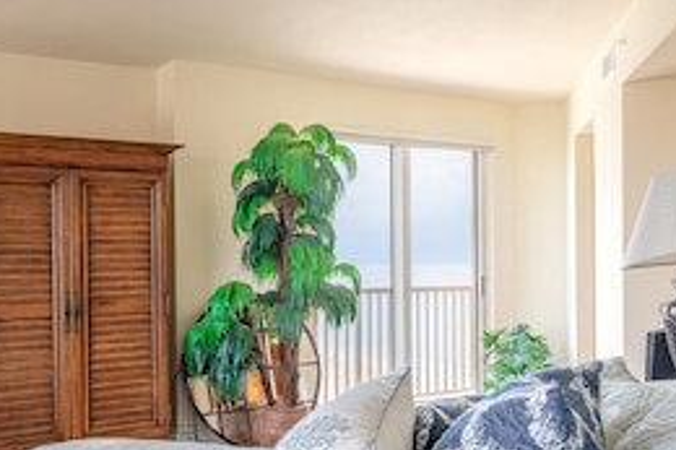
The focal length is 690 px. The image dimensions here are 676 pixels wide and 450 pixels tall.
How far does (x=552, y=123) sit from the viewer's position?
18.5 feet

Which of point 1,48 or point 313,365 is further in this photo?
point 313,365

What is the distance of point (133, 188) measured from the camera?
3711 mm

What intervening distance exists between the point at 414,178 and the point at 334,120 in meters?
0.86

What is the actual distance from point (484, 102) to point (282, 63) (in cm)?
183

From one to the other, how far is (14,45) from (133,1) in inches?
40.3

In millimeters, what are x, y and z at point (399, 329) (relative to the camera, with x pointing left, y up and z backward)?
(-413, -781, -5223)

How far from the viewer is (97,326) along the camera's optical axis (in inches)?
140

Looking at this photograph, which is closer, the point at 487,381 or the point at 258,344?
the point at 258,344

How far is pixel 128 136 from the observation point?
14.3ft

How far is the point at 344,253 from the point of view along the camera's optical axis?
16.6 ft

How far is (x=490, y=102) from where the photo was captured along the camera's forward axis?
5.53 m

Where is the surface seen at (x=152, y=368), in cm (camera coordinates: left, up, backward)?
(106, -81, -374)

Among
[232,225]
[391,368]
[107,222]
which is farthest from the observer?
[391,368]

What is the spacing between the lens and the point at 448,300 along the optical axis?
18.2 ft

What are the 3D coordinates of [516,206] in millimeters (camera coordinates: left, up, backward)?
(-1307, 124, -5583)

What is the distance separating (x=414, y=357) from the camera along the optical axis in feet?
17.6

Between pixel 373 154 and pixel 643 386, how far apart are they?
399 centimetres

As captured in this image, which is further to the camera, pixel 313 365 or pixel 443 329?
pixel 443 329

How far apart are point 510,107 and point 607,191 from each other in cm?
164

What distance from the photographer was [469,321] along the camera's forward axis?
18.2ft

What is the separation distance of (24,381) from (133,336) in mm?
626

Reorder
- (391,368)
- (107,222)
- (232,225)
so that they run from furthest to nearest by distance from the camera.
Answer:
(391,368), (232,225), (107,222)
